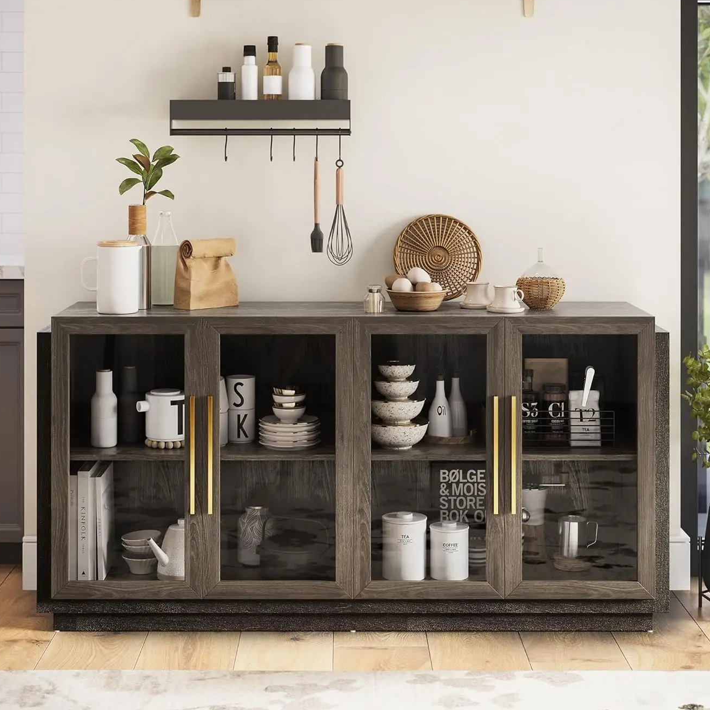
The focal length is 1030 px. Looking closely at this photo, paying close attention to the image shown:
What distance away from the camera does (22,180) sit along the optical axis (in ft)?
12.9

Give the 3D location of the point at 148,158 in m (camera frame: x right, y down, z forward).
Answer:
(-0.65, -0.62, 3.23)

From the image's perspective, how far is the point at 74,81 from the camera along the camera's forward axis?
11.0 ft

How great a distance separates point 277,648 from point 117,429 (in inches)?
31.6

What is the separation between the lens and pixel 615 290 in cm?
344

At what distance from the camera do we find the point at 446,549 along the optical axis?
3.09m

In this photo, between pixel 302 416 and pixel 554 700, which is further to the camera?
pixel 302 416

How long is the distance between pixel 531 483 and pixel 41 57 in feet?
6.85

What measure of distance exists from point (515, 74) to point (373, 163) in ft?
1.79

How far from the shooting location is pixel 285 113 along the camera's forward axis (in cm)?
323

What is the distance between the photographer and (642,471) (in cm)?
305

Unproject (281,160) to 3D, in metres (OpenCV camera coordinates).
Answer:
(-0.24, -0.65, 3.40)

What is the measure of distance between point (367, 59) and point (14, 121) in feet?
5.19

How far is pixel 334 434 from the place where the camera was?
120 inches

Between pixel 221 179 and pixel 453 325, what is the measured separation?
972mm

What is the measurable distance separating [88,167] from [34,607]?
1442mm

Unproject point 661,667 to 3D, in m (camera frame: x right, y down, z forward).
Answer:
(0.85, 0.87, 2.86)

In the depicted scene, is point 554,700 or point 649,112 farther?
point 649,112

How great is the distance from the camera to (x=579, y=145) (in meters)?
3.40

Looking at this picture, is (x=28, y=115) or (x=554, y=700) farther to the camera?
(x=28, y=115)

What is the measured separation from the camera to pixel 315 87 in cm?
332
